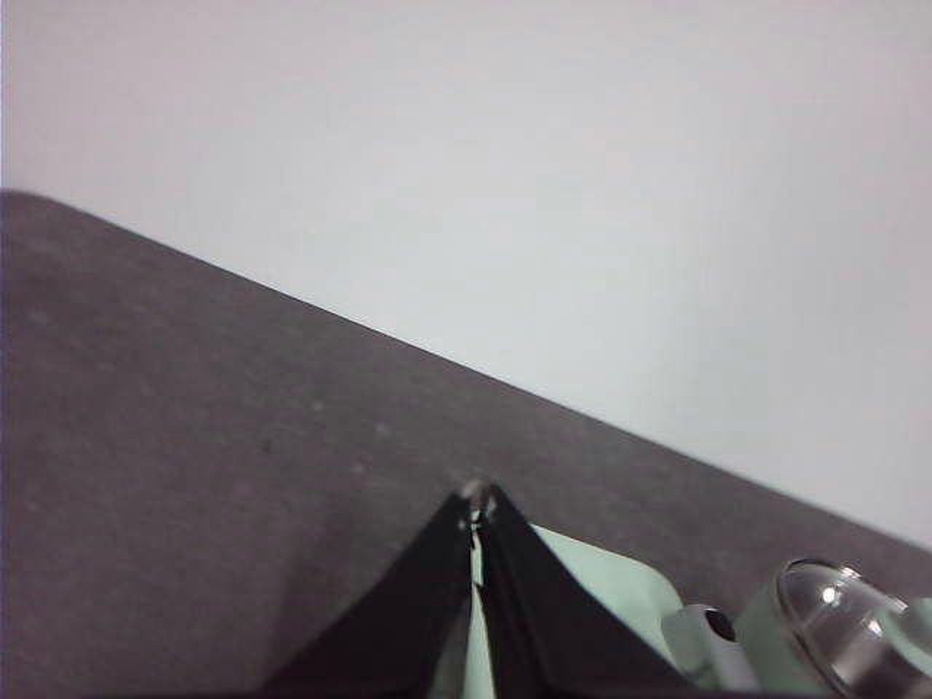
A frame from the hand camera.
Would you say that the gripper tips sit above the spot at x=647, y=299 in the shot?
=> Nope.
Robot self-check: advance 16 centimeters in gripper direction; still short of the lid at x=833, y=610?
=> Yep.
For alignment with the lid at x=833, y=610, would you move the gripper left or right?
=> Right.
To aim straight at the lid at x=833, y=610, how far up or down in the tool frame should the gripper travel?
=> Down by 26.2 centimeters.
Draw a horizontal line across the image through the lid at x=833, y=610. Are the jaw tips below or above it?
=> Above.
